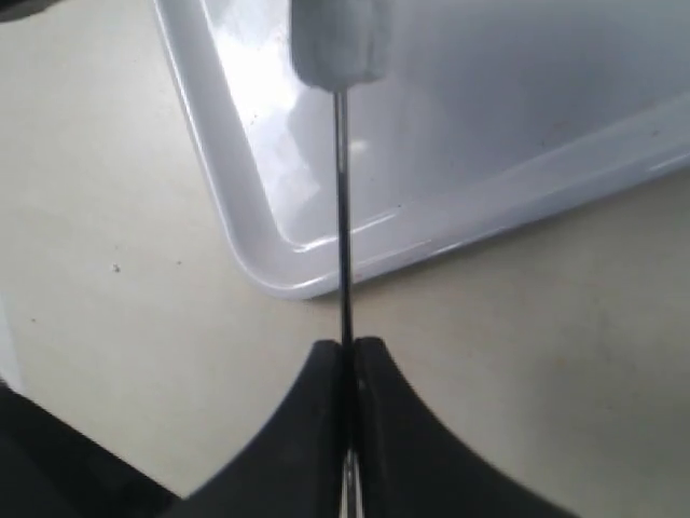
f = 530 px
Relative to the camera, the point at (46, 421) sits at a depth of 290 mm.
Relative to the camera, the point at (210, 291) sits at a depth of 229 mm.
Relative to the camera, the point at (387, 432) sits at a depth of 78 mm.
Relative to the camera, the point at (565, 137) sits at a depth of 160 mm.
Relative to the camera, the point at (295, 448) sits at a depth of 75 mm.
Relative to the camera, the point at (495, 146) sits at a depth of 170 mm.
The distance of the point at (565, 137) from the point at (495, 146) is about 20 mm.
